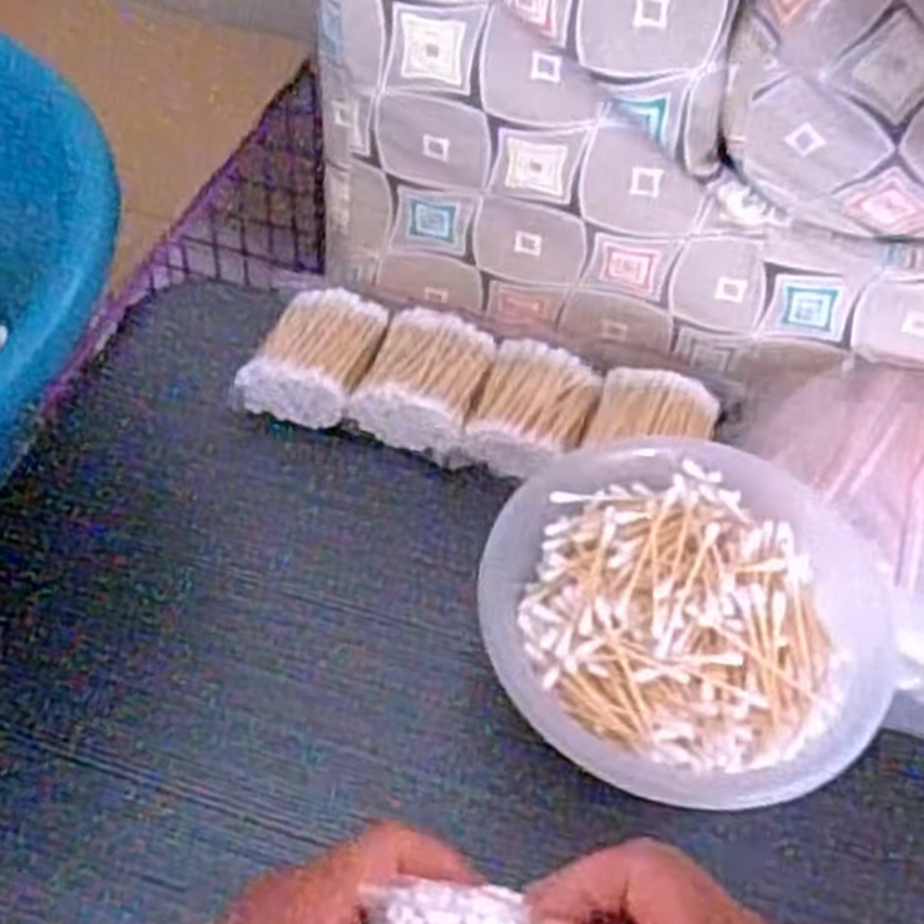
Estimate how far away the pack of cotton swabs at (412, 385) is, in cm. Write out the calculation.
Edge pixels: (444, 313), (395, 448)
True span ~ 7.6 cm
Span in the image = sqrt((444 - 395)**2 + (448 - 313)**2) = 144 px
Focal length ~ 1150 px
Distance from the camera = focal length * true span / span in the image = 1150 * 7.6 / 144 = 60.7 cm
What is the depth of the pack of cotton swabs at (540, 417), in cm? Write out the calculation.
Edge pixels: (557, 348), (503, 477)
True span ~ 7.2 cm
Span in the image = sqrt((557 - 503)**2 + (477 - 348)**2) = 140 px
Distance from the camera = focal length * true span / span in the image = 1150 * 7.2 / 140 = 59.1 cm
